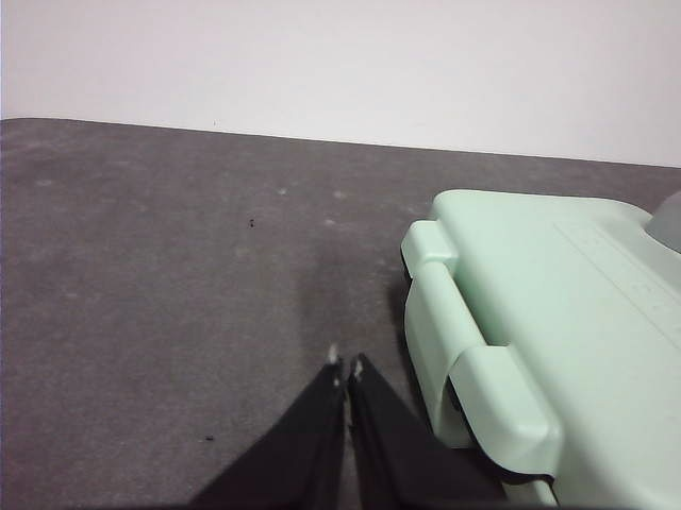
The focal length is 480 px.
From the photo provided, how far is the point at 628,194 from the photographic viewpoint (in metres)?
0.636

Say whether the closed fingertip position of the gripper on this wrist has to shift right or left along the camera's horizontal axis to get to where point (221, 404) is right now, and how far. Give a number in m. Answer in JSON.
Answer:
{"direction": "left", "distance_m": 0.071}

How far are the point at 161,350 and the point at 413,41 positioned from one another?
53.7 centimetres

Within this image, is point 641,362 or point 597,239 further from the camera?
point 597,239

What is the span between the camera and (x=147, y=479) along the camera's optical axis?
22.7 centimetres

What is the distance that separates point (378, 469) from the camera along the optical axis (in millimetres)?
81

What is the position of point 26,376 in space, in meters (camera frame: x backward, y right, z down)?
(-0.271, -0.180, 0.068)

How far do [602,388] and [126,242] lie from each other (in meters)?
0.359

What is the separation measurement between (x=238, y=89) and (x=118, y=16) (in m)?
0.160

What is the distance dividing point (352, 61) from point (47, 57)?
38.3cm

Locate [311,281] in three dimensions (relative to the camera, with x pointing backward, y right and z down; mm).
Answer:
(-384, -30, 20)

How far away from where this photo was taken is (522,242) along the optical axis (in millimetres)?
288

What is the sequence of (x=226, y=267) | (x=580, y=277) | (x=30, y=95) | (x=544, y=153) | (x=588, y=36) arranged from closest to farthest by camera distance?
1. (x=580, y=277)
2. (x=226, y=267)
3. (x=30, y=95)
4. (x=588, y=36)
5. (x=544, y=153)

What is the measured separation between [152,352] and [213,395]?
53 mm

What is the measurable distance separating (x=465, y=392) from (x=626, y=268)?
134mm

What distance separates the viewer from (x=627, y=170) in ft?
2.393

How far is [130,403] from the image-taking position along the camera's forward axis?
0.264 m

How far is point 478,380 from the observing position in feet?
0.653

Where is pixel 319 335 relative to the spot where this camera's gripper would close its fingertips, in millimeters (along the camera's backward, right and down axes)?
(-206, -21, 25)

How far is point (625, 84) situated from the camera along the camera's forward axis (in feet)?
2.349

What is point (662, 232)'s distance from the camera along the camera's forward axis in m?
0.306

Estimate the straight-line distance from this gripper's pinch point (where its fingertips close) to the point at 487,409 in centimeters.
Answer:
9.0

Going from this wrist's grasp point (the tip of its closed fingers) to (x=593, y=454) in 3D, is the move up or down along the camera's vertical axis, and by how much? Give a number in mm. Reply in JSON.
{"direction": "down", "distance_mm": 37}

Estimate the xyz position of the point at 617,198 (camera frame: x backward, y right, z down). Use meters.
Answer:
(-0.622, 0.344, -0.073)

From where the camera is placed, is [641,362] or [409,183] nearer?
[641,362]

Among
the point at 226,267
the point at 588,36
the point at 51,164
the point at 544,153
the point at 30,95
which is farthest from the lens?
the point at 544,153
